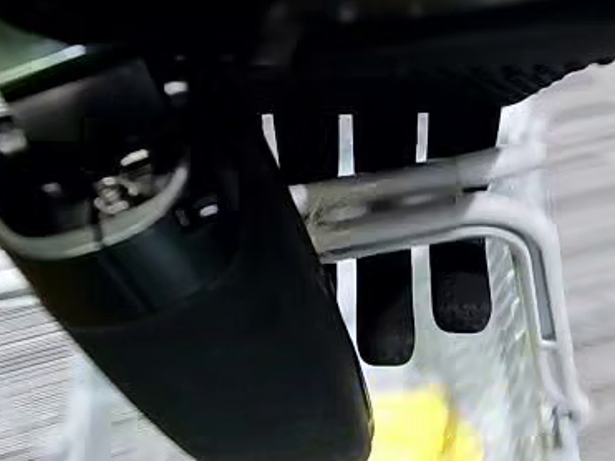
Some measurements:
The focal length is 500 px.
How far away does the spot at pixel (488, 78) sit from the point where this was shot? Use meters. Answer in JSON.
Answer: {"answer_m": 0.063}
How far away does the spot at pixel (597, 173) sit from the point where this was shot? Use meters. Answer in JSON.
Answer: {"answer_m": 0.776}
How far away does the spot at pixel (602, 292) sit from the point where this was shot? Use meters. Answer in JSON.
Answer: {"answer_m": 0.660}
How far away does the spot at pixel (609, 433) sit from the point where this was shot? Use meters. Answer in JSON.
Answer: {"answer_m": 0.556}
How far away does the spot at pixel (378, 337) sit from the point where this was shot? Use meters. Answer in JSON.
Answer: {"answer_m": 0.115}
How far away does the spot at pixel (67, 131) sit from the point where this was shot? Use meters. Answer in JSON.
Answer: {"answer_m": 0.058}
